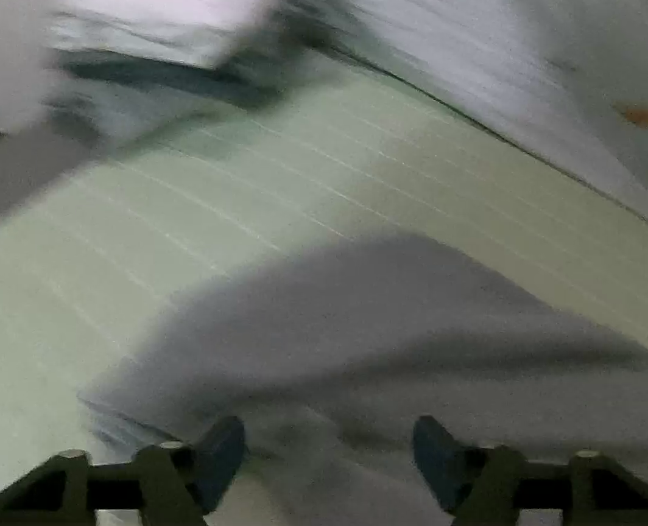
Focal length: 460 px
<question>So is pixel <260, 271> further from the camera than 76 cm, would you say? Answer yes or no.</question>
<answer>No</answer>
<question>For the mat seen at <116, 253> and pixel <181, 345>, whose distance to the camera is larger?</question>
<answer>mat seen at <116, 253></answer>
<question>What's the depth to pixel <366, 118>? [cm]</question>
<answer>50.7</answer>
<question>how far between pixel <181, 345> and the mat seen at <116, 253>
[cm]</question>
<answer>10.9</answer>
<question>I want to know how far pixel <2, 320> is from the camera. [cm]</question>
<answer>26.9</answer>
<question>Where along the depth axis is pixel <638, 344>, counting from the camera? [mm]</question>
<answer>304</answer>
